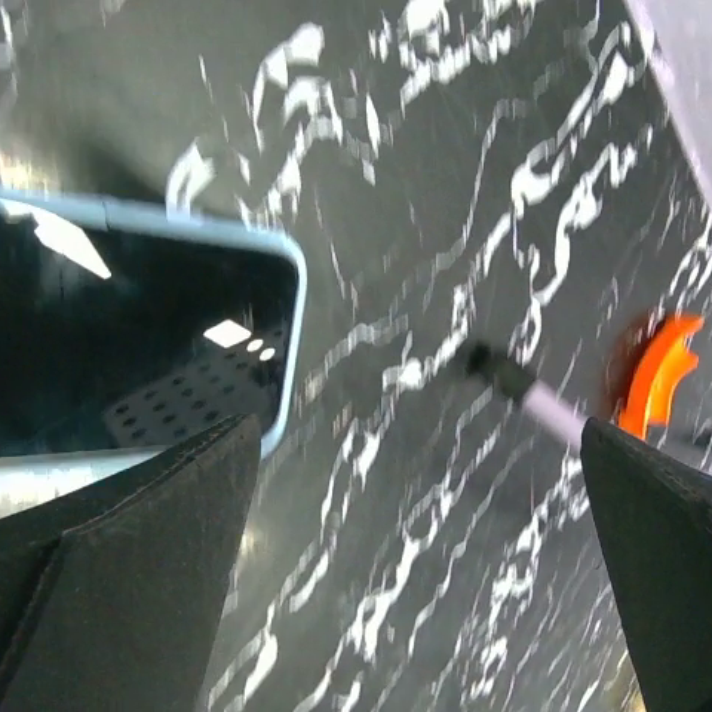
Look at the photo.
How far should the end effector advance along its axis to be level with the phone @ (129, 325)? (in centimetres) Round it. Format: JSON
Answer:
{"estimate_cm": 3}
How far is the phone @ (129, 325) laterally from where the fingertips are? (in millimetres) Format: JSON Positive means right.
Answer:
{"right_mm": -80}
